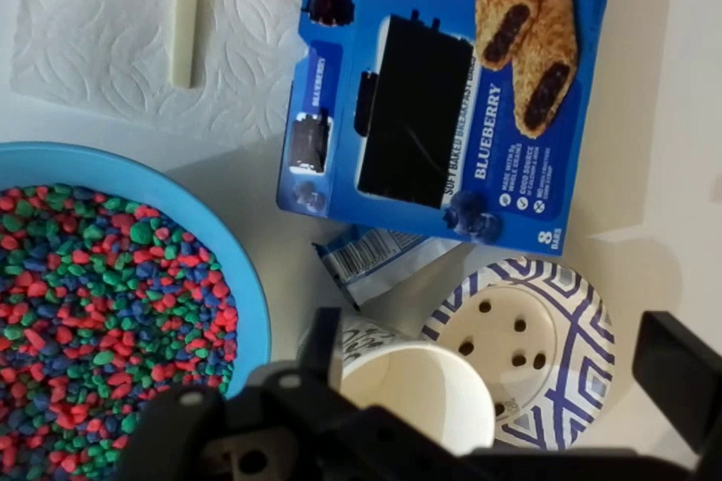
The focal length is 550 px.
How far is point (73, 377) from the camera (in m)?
0.265
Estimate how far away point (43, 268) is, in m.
0.249
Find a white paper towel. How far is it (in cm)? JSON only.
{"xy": [92, 43], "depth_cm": 26.7}
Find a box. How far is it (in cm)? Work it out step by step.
Location: (444, 83)
Endpoints: (294, 83), (583, 128)
Span in pixels = √((583 − 294)² + (128 − 83)²) = 292 px
Physical span ≈ 16.4 cm
Depth = focal length × physical span ÷ span in pixels = 550 × 16.4 ÷ 292 = 30.9 cm
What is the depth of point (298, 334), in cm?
32.6
